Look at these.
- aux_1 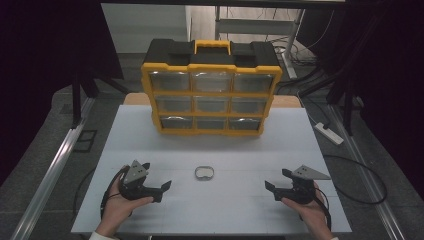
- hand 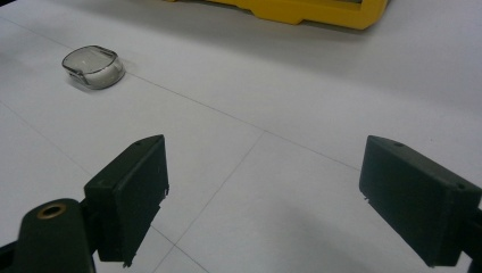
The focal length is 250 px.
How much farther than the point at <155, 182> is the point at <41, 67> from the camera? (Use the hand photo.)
about 19 centimetres

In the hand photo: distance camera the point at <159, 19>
about 31 centimetres

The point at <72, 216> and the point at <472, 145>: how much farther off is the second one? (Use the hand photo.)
about 9 centimetres

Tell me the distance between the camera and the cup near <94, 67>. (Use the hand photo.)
about 23 centimetres

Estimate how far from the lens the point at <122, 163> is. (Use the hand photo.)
about 7 centimetres

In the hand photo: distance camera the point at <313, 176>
about 15 centimetres

